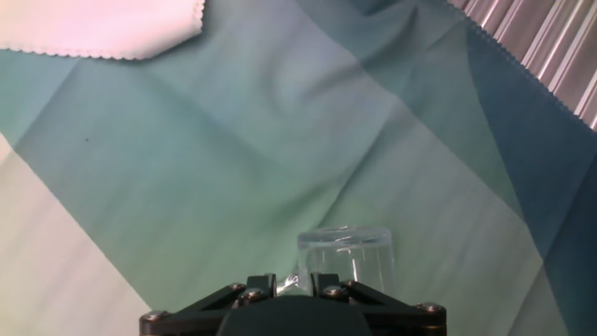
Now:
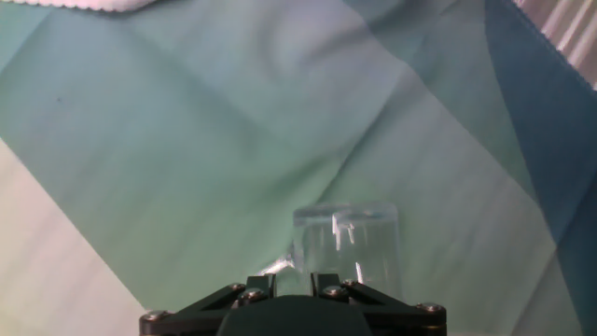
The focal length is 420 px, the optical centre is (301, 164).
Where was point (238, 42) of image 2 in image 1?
[244, 82]
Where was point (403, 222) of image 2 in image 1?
[398, 242]
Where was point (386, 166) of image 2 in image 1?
[381, 190]
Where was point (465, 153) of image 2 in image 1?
[454, 176]
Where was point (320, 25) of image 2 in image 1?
[318, 65]
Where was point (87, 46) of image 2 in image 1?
[110, 91]
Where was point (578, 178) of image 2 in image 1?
[562, 197]
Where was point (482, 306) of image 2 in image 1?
[475, 318]
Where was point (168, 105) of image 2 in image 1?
[182, 140]
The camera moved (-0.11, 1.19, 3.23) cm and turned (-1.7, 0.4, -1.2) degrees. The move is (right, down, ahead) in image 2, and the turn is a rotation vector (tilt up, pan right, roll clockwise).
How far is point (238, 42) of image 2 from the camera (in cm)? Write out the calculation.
Same point in image 1: (244, 82)
Lens distortion: small
Corrected for the turn = (244, 82) rotated by (1.7, -0.4, 1.2) degrees = (243, 68)
Disparity in y = 68 - 42 = 26 px
Pixels from centre = 68 - 164 = -96 px
Depth = (focal length * move down - pixels from centre * move ahead) / disparity = (420 * 1.19 - (-96) * 3.23) / 26 = (499.8 - (-310.08)) / 26 = 809.88 / 26 = 31.1 cm
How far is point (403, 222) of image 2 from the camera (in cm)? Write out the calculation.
Same point in image 1: (398, 242)
Lens distortion: small
Corrected for the turn = (398, 242) rotated by (1.7, -0.4, 1.2) degrees = (393, 231)
Disparity in x = 393 - 403 = -10 px
Pixels from centre = 393 - 301 = 92 px
Depth = (focal length * move right - pixels from centre * move ahead) / disparity = (420 * (-0.11) - 92 * 3.23) / (-10) = (-46.2 - 297.16) / (-10) = -343.36 / (-10) = 34.3 cm
